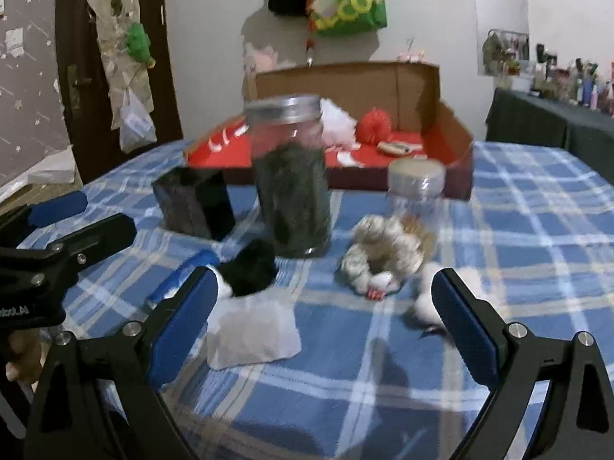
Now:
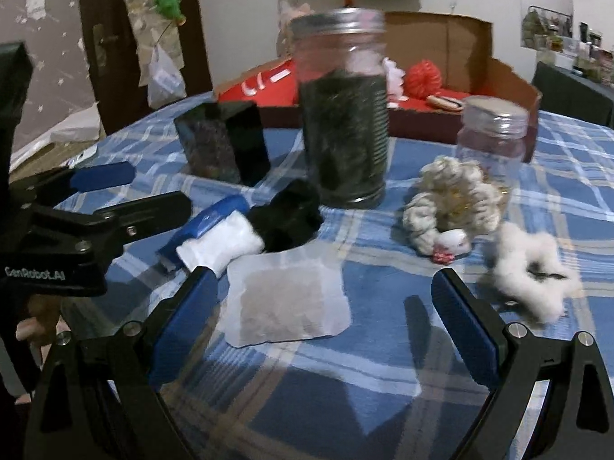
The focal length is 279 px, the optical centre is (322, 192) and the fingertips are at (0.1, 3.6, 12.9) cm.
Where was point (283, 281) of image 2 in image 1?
[249, 319]
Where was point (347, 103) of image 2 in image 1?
[292, 175]
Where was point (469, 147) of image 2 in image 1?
[402, 199]
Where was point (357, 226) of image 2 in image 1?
[306, 273]
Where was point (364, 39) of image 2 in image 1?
[304, 124]
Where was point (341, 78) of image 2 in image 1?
[286, 155]
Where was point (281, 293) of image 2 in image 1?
[248, 329]
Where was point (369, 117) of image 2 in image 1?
[310, 185]
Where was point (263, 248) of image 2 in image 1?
[232, 294]
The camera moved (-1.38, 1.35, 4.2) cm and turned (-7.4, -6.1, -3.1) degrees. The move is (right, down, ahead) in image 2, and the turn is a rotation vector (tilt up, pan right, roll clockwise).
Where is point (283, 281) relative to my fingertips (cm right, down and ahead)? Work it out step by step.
Match in image 1: (249, 319)
Lens distortion: too large to triangulate
Estimated depth ≈ 13.5 cm
Right of the camera ≈ -2.0 cm
Down from the camera ≈ 4.5 cm
Offset = (right, down, depth) - fingertips = (-2.0, 4.5, 13.5) - (0.1, 3.6, 12.9) = (-2.1, 0.9, 0.6) cm
Is that point where the fingertips would close? maybe
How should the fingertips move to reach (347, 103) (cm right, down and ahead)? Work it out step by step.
Match in image 1: (292, 175)
Lens distortion: too large to triangulate
Estimated depth ≈ 14.9 cm
Right of the camera ≈ 1.4 cm
Down from the camera ≈ -5.0 cm
Offset = (right, down, depth) - fingertips = (1.4, -5.0, 14.9) - (0.1, 3.6, 12.9) = (1.3, -8.6, 2.0) cm
Is that point where the fingertips would close? no
